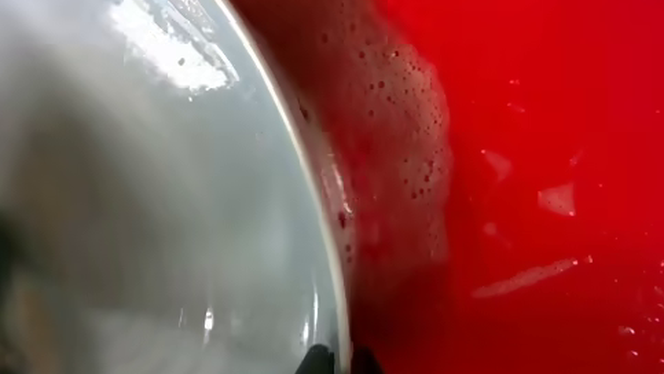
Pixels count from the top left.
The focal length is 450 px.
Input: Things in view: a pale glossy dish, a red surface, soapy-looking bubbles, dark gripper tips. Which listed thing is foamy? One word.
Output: Bubbles
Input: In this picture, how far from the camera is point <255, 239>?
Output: approximately 9.7 cm
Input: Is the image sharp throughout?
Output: No, it's partly blurry.
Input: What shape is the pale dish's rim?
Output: The visible part of the rim is a smooth curve.
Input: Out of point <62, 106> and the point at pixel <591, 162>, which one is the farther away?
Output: point <62, 106>
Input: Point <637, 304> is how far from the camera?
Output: approximately 7.5 cm
